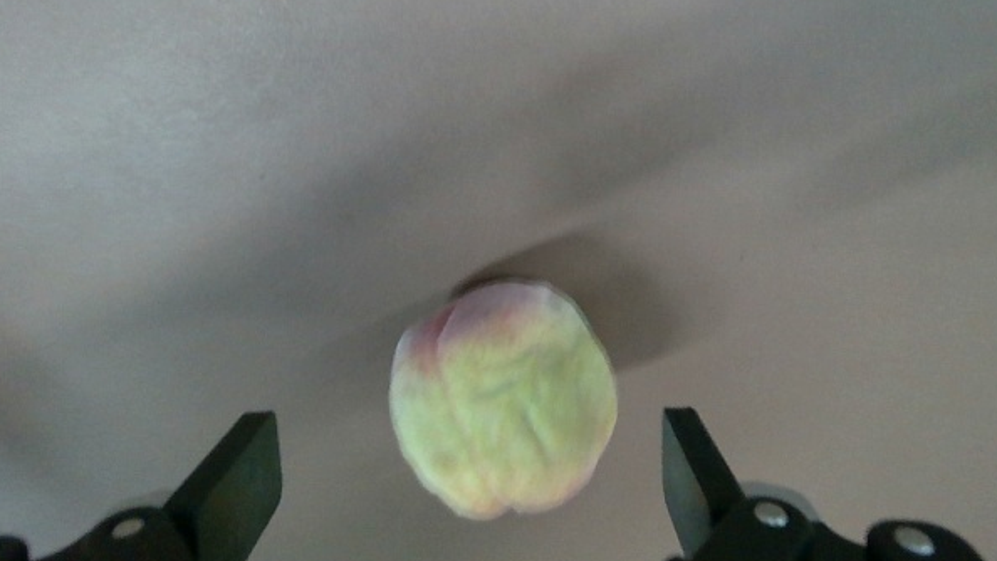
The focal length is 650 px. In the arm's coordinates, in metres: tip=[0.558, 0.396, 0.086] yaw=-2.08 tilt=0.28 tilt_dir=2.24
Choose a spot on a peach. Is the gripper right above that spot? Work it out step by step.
Peach: pixel (504, 400)
Where the gripper would land: (498, 306)
Gap right in the picture: about 0.004 m
Gap up in the picture: about -0.021 m
Picture right, in the arm's axes = (cos(yaw), sin(yaw)) = (cos(-2.08), sin(-2.08)) = (-0.487, -0.873)
Picture up, in the arm's axes = (-sin(yaw), cos(yaw)) = (0.873, -0.487)
Move = gap right * picture right + gap up * picture up = 0.004 * (-0.487, -0.873) + (-0.021) * (0.873, -0.487) = (-0.020, 0.007) m
Goal = tip + move = (0.558, 0.396) + (-0.020, 0.007) = (0.538, 0.403) m
Distance to move = sqrt((-0.020)^2 + 0.007^2) = 0.021 m
Lined up (within 0.02 m)? 0.021 >= 0.02, so no
